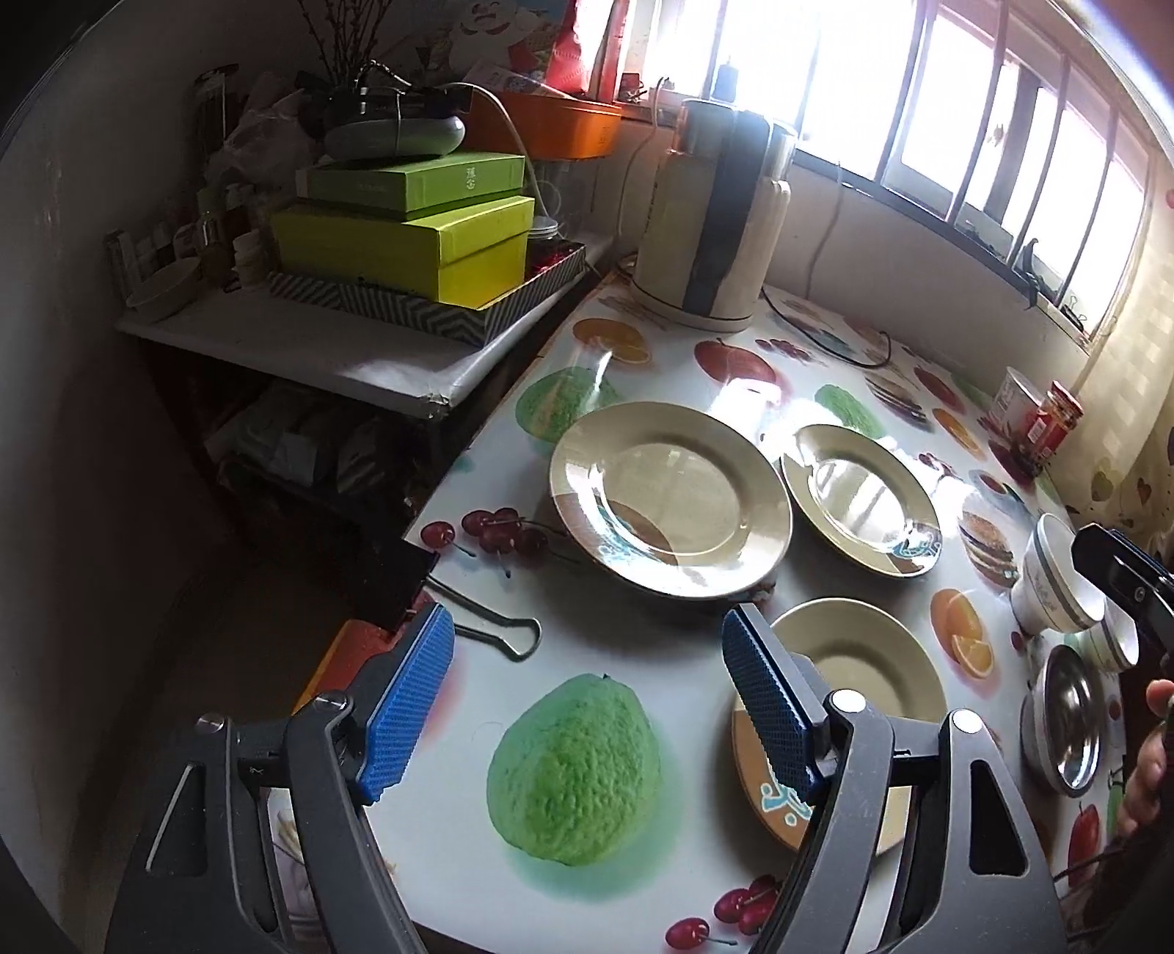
Query: From this photo, how wide is the beige plate at x=662, y=492? In centimeters, please.
Result: Approx. 14.7 cm
Query: depth from camera for the striped tray
In centimeters, please.
Result: Approx. 34.9 cm
Query: Say the depth of the kettle. In centimeters, please.
Result: Approx. 28.9 cm
Query: How far is the striped tray at x=475, y=326 from the kettle at x=719, y=194? In centimeters, please.
Result: Approx. 22.9 cm
